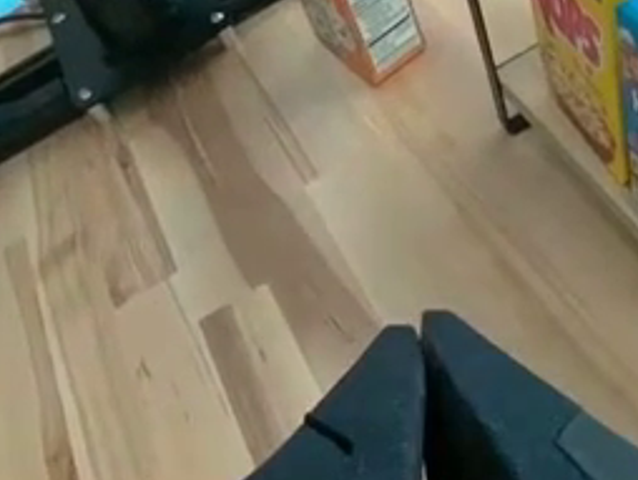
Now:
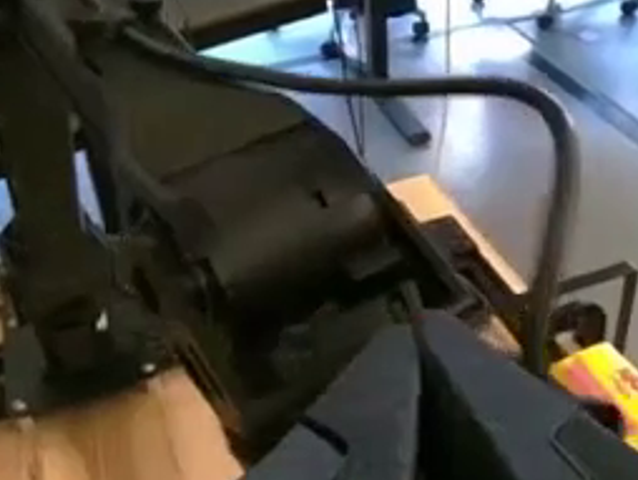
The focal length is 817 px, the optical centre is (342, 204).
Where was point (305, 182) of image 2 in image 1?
moved
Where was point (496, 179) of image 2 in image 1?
out of view
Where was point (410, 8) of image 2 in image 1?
out of view
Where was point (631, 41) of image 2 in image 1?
out of view
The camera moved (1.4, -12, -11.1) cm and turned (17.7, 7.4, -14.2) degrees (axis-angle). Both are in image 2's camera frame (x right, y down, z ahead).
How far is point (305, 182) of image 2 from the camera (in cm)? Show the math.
In image 1: it moved, so can't triangulate
Depth ≈ 25.0 cm
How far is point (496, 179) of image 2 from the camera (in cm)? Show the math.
In image 1: out of view, so can't triangulate
Depth ≈ 254.2 cm
